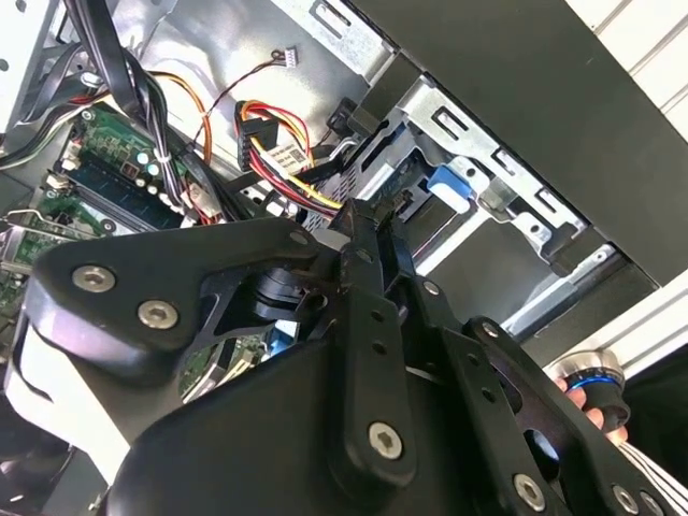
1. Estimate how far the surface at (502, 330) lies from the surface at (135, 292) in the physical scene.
3.7 in
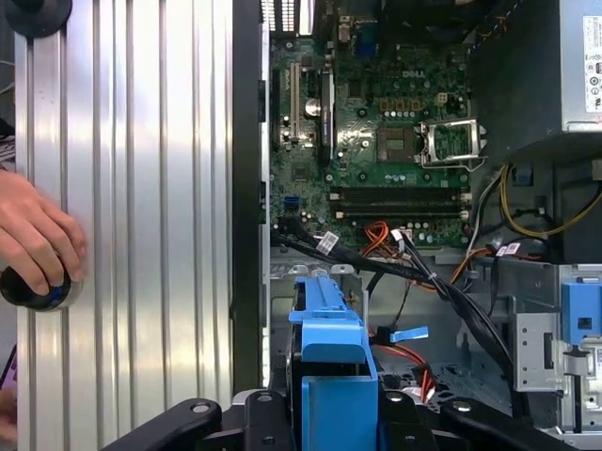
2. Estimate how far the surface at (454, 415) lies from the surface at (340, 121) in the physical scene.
14.6 in
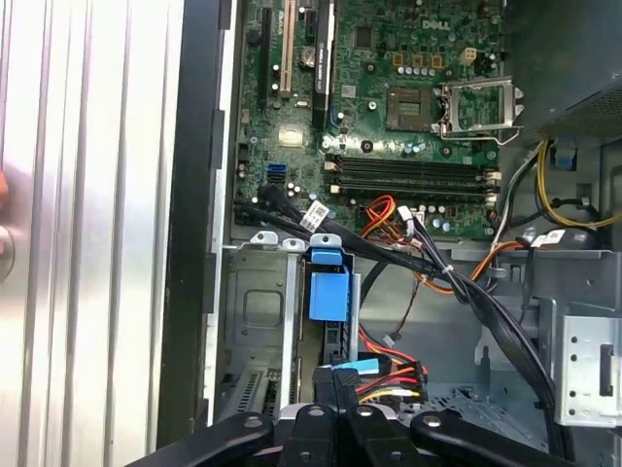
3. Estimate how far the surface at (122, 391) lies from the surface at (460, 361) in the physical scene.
12.8 in
